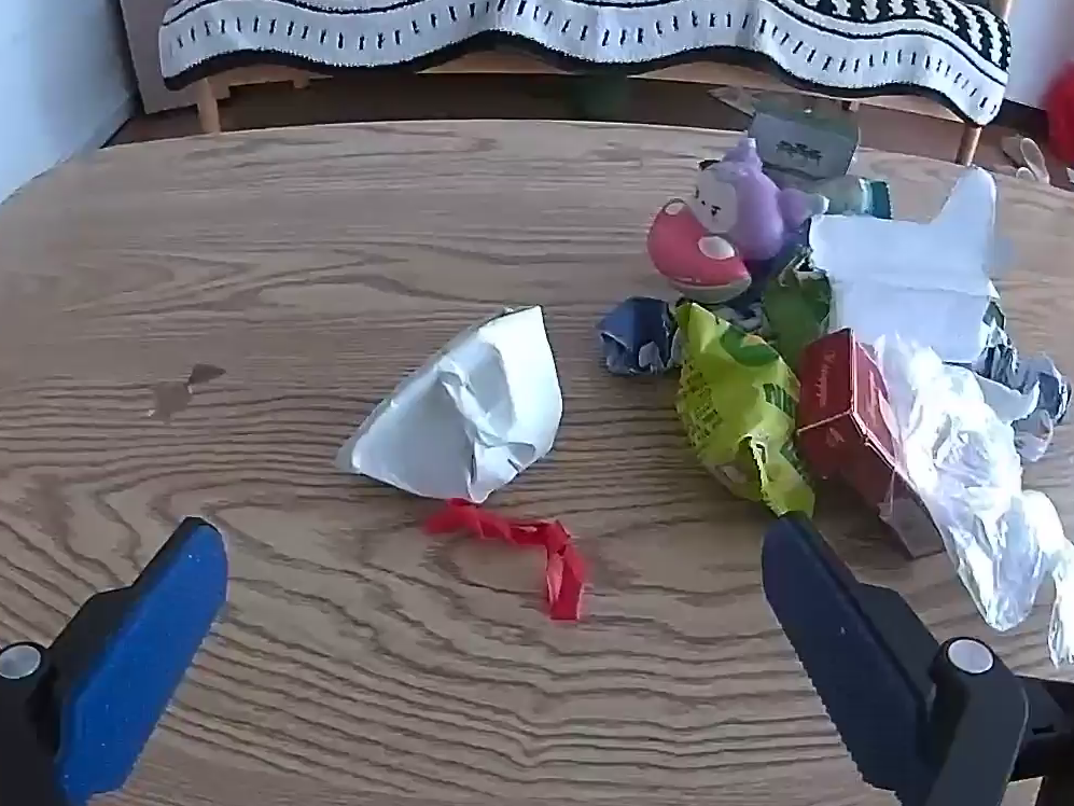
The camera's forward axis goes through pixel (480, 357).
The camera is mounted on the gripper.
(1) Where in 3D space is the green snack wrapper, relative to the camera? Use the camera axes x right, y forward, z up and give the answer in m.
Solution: (0.087, 0.212, -0.026)
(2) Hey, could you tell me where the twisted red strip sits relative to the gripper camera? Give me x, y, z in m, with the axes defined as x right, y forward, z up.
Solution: (0.024, 0.227, -0.073)
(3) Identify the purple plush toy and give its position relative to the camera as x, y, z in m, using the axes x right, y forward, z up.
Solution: (0.108, 0.260, 0.054)
